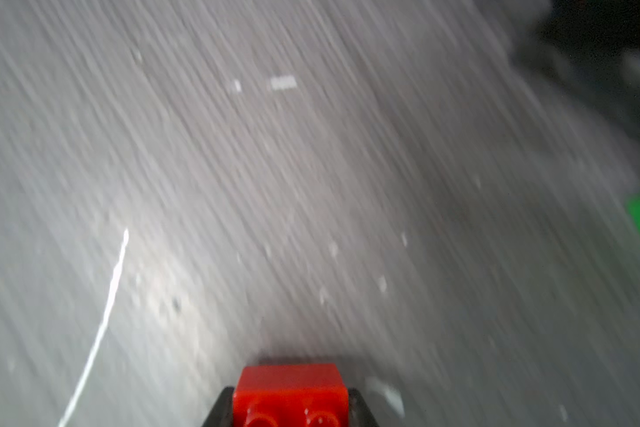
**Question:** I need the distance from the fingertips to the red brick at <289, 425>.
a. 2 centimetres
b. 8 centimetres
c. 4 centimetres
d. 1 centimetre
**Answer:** a

